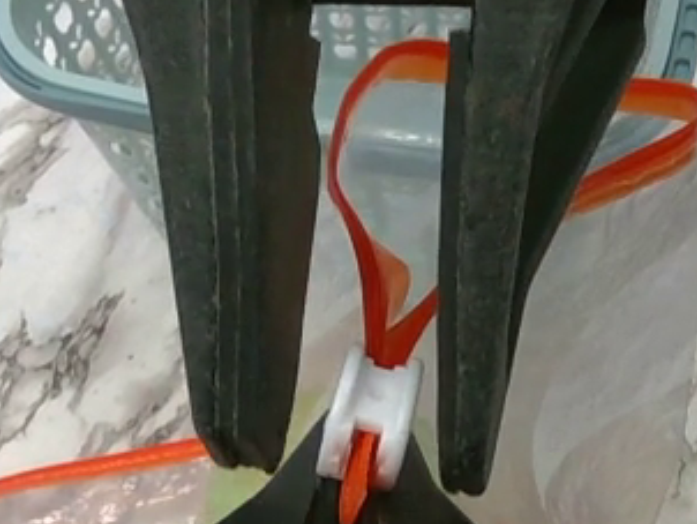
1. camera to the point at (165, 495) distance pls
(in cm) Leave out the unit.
44.7
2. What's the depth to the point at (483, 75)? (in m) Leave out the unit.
0.087
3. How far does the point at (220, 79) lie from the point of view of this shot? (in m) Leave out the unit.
0.089
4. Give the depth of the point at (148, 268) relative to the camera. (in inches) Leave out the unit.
20.6
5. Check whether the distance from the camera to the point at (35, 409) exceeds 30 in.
No.
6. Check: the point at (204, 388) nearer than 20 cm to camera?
Yes.
